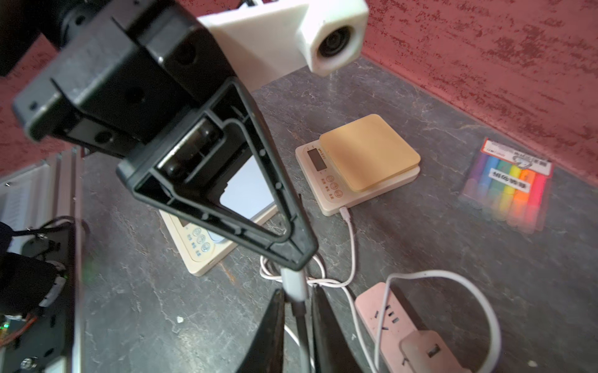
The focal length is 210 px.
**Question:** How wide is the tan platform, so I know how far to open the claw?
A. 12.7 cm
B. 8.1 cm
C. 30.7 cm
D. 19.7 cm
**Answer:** A

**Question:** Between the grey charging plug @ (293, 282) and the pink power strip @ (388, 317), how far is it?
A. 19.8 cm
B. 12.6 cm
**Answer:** A

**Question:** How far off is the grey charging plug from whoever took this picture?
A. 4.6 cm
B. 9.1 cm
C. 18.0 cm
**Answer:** B

